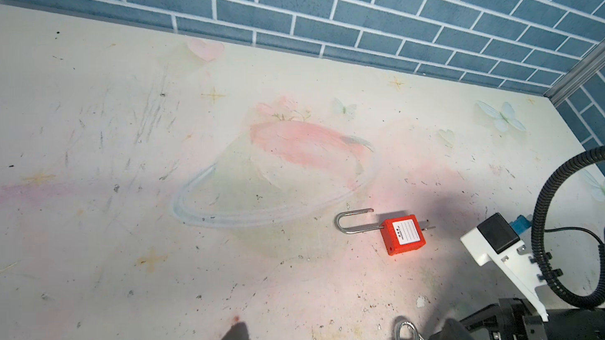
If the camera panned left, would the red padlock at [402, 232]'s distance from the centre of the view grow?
Yes
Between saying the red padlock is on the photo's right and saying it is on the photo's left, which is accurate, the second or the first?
The first
